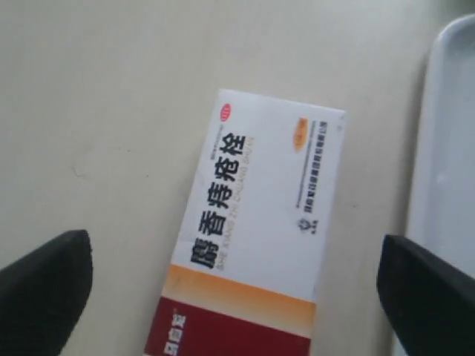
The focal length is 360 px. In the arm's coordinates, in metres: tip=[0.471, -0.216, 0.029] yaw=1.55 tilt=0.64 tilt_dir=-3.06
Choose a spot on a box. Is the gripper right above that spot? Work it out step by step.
Box: at (260, 222)
Spot straight below the gripper: (243, 259)
Offset right in the image ~ 0.006 m
Offset up in the image ~ 0.014 m
Image right, in the arm's axes = (cos(yaw), sin(yaw)) = (cos(1.55), sin(1.55)) = (0.021, 1.000)
Image up, in the arm's axes = (-sin(yaw), cos(yaw)) = (-1.000, 0.021)
Move = offset right * image right + offset up * image up = 0.006 * (0.021, 1.000) + 0.014 * (-1.000, 0.021) = (-0.014, 0.006) m
Goal = tip + move = (0.471, -0.216) + (-0.014, 0.006) = (0.457, -0.210) m
Distance to move = sqrt((-0.014)**2 + 0.006**2) = 0.015 m
Lined up (within 0.02 m)? 0.015 < 0.02, so yes
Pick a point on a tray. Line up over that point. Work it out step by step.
Tray: at (445, 148)
Spot straight below the gripper: (243, 259)
Offset right in the image ~ 0.095 m
Offset up in the image ~ 0.053 m
Image right, in the arm's axes = (cos(yaw), sin(yaw)) = (cos(1.55), sin(1.55)) = (0.021, 1.000)
Image up, in the arm's axes = (-sin(yaw), cos(yaw)) = (-1.000, 0.021)
Move = offset right * image right + offset up * image up = 0.095 * (0.021, 1.000) + 0.053 * (-1.000, 0.021) = (-0.051, 0.096) m
Goal = tip + move = (0.471, -0.216) + (-0.051, 0.096) = (0.420, -0.120) m
Distance to move = sqrt((-0.051)**2 + 0.096**2) = 0.109 m
Already lined up (within 0.02 m)? 0.109 >= 0.02, so no
